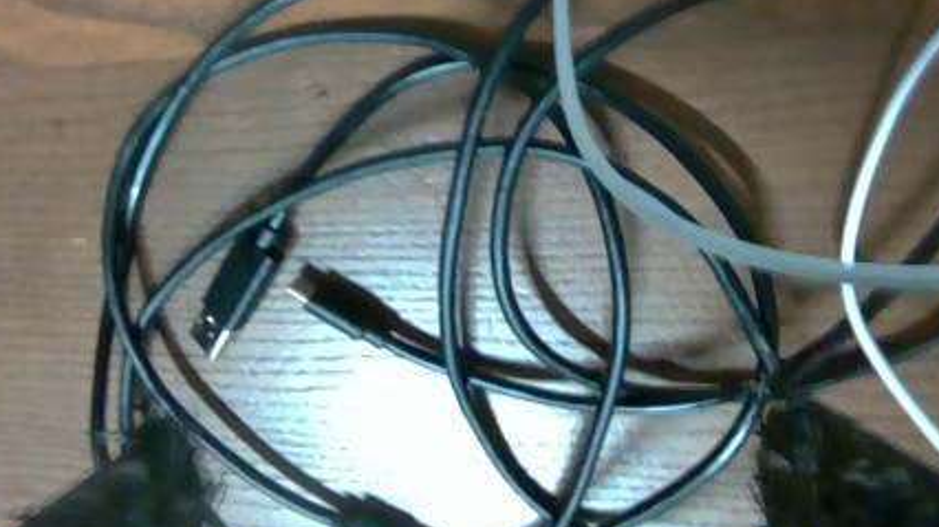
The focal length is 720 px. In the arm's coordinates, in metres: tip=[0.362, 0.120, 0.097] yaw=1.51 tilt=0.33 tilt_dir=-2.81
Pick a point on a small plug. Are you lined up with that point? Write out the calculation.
Small plug: at (239, 285)
Spot straight below the gripper: (509, 297)
Error right in the image ≈ -0.077 m
Error up in the image ≈ -0.001 m
Image right, in the arm's axes = (cos(yaw), sin(yaw)) = (cos(1.51), sin(1.51)) = (0.061, 0.998)
Image up, in the arm's axes = (-sin(yaw), cos(yaw)) = (-0.998, 0.061)
Move = error right × image right + error up × image up = -0.077 × (0.061, 0.998) + (-0.001) × (-0.998, 0.061) = (-0.004, -0.077) m
Target = tip + move = (0.362, 0.120) + (-0.004, -0.077) = (0.358, 0.043) m
Distance to move = √((-0.004)² + (-0.077)²) = 0.077 m
Lined up (within 0.02 m)? 0.077 ≥ 0.02, so no
